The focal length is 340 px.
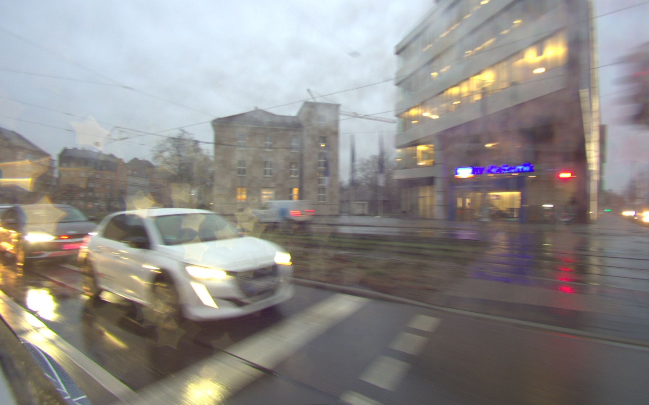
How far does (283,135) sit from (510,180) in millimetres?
29135

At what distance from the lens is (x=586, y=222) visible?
1031 inches

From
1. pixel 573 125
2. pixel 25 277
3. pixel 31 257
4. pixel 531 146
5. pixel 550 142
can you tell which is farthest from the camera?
pixel 550 142

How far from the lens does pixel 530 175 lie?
30.5 metres

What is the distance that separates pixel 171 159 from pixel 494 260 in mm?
78292

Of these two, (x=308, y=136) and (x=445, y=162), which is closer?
(x=445, y=162)

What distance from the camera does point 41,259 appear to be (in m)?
8.39

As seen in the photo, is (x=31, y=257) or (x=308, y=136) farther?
(x=308, y=136)

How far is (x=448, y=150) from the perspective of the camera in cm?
3445

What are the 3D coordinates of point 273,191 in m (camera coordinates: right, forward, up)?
(-6.37, 47.21, 1.38)

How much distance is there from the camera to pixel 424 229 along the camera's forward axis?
21.4 meters

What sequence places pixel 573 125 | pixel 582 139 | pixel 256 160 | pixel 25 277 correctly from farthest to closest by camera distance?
pixel 256 160 → pixel 573 125 → pixel 582 139 → pixel 25 277

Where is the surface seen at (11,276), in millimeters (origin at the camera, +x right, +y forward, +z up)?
(-7061, 7732, -1673)

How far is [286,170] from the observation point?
4731 centimetres

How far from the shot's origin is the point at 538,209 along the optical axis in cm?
3337

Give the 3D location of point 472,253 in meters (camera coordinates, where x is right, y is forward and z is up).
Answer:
(4.48, 9.86, -1.49)

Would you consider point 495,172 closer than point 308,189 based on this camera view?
Yes

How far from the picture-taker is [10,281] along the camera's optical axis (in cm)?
697

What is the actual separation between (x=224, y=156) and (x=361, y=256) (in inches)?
1556

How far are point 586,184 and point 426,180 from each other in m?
15.1

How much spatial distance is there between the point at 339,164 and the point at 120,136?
99.8ft

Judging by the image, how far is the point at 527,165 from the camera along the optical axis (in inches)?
1184

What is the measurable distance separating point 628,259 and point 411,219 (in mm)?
26686
